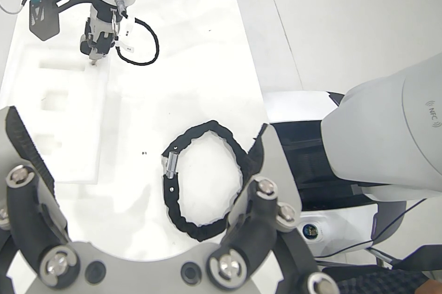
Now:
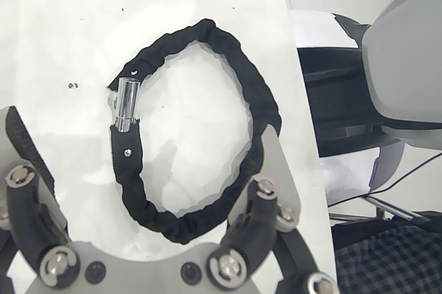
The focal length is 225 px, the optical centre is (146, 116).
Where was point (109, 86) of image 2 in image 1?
[162, 154]
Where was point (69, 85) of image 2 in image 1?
[142, 153]
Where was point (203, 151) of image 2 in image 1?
[213, 192]
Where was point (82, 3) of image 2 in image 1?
[149, 110]
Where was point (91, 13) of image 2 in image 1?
[153, 116]
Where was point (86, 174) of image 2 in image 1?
[150, 200]
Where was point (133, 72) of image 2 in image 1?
[175, 147]
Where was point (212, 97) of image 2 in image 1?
[218, 161]
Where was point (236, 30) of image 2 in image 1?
[232, 123]
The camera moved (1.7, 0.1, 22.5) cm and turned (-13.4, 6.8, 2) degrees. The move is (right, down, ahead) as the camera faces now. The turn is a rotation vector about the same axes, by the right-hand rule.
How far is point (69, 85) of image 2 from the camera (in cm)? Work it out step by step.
In image 1: (142, 153)
Lens distortion: small
Without the rotation = (142, 153) rotated by (13.4, -6.8, -2) degrees = (116, 101)
Parallax in x = 116 − 69 = 47 px
Pixels from centre = 116 − 146 = -30 px
Depth = (focal length × move right − pixels from centre × move ahead) / parallax = (225 × 1.7 − (-30) × 22.5) / 47 = (382.5 − (-675)) / 47 = 1057.5 / 47 = 22.5 cm
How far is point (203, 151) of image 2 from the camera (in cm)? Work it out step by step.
In image 1: (213, 192)
Lens distortion: small
Without the rotation = (213, 192) rotated by (13.4, -6.8, -2) degrees = (184, 134)
Parallax in x = 184 − 203 = -19 px
Pixels from centre = 184 − 146 = 38 px
Depth = (focal length × move right − pixels from centre × move ahead) / parallax = (225 × 1.7 − 38 × 22.5) / (-19) = (382.5 − 855) / (-19) = -472.5 / (-19) = 24.9 cm
